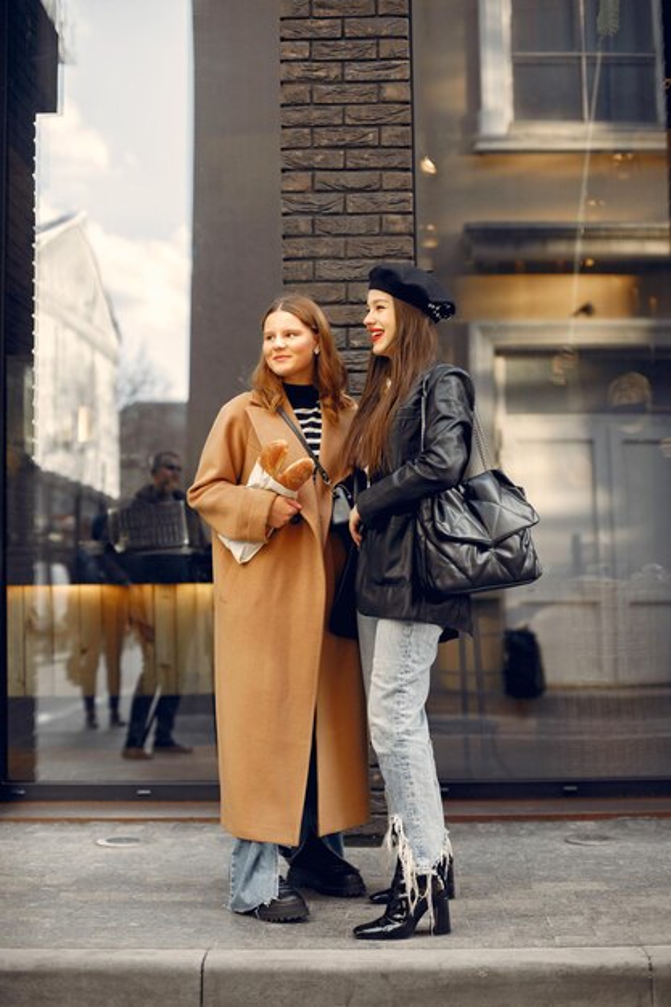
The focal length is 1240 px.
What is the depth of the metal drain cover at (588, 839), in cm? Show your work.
Opposite edges: (564, 839), (613, 838)
Actual size ≈ 21.4 cm
Size in pixels = √((613 - 564)² + (839 - 838)²) = 49 px
Distance = focal length · actual size / size in pixels = 1240 · 21.4 / 49 = 541.6 cm
